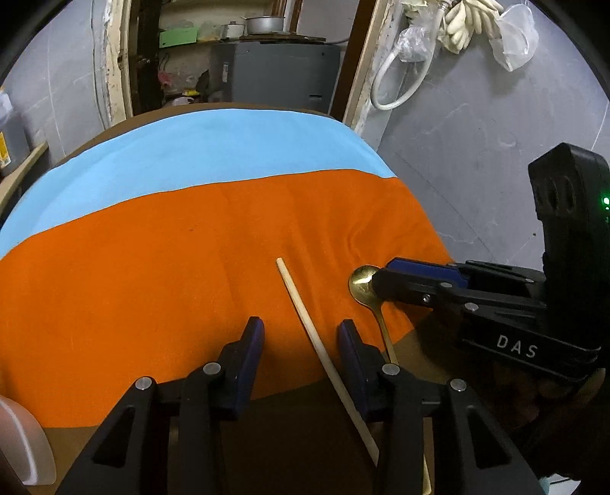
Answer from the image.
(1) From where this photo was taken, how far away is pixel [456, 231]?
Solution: approximately 0.575m
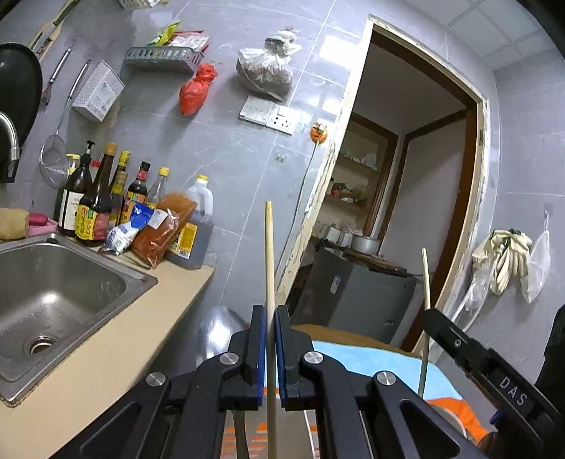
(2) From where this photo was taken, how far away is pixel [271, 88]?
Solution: approximately 0.613m
